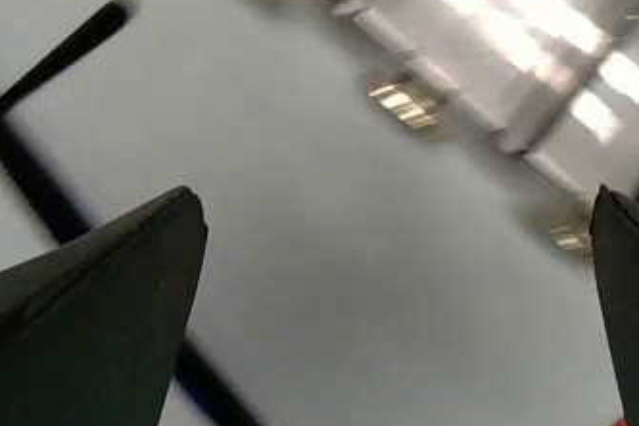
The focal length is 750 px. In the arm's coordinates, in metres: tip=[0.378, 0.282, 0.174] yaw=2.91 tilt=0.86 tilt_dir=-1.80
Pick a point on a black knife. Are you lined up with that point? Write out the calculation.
Black knife: pixel (47, 196)
Spot straight below the gripper: (413, 154)
Error right in the image ≈ -0.151 m
Error up in the image ≈ -0.018 m
Image right, in the arm's axes = (cos(yaw), sin(yaw)) = (cos(2.91), sin(2.91)) = (-0.973, 0.230)
Image up, in the arm's axes = (-sin(yaw), cos(yaw)) = (-0.230, -0.973)
Move = error right × image right + error up × image up = -0.151 × (-0.973, 0.230) + (-0.018) × (-0.230, -0.973) = (0.151, -0.017) m
New position = tip + move = (0.378, 0.282) + (0.151, -0.017) = (0.529, 0.265) m
Length of the move = √(0.151² + (-0.017)²) = 0.152 m
Lined up (within 0.02 m)? 0.152 ≥ 0.02, so no
